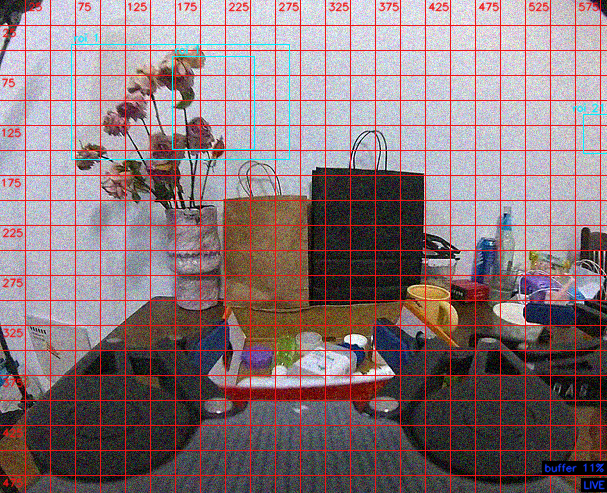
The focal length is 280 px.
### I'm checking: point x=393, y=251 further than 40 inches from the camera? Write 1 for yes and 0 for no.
0

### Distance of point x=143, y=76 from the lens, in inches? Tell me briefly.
Roughly 16.4 inches.

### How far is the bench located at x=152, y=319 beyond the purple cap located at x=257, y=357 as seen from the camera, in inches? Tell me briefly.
About 5.8 inches further away.

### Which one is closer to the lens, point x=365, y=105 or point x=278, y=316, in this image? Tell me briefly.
Should be point x=278, y=316.

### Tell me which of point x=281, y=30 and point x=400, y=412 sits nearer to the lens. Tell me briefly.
Closer: point x=400, y=412

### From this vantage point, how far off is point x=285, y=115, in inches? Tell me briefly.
Depth: 25.5 inches.

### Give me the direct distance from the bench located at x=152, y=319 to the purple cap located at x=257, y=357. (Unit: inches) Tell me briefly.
Around 12.0 inches.

